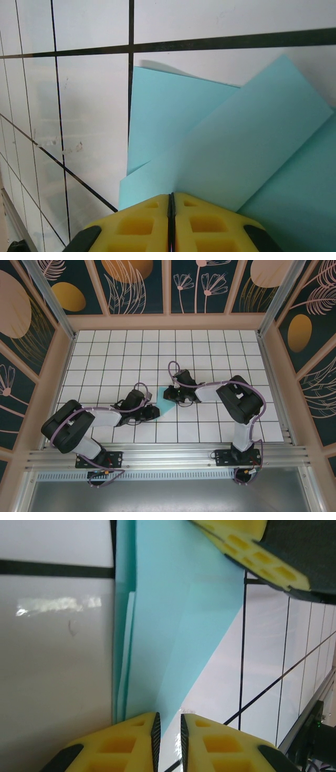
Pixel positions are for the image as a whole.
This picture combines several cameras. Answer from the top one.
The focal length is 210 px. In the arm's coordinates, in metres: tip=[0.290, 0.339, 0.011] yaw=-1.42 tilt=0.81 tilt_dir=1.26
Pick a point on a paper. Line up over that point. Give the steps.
Paper: at (236, 131)
Where the gripper would land: (177, 202)
Gap right in the image ≈ 0.029 m
Gap up in the image ≈ 0.036 m
Image right, in the arm's axes = (cos(yaw), sin(yaw)) = (cos(-1.42), sin(-1.42)) = (0.150, -0.989)
Image up, in the arm's axes = (-sin(yaw), cos(yaw)) = (0.989, 0.150)
Move = gap right × image right + gap up × image up = 0.029 × (0.150, -0.989) + 0.036 × (0.989, 0.150) = (0.040, -0.023) m
New position = tip + move = (0.290, 0.339) + (0.040, -0.023) = (0.330, 0.316) m
Length of the move = √(0.040² + (-0.023)²) = 0.046 m
Lined up already (within 0.02 m)? 0.046 ≥ 0.02, so no
